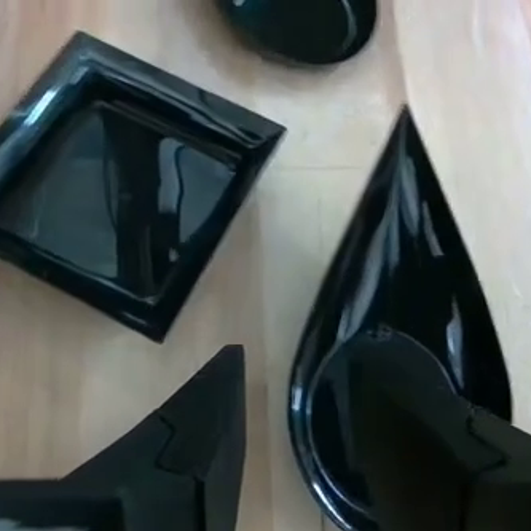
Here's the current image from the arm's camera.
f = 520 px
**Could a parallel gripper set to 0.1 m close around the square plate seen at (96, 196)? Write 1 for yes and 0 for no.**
1

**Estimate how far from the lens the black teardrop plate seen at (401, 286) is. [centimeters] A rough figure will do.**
12 cm

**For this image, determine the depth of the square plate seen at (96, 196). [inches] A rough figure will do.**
5 in

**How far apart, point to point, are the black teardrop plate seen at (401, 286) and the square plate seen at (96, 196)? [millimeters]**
77 mm

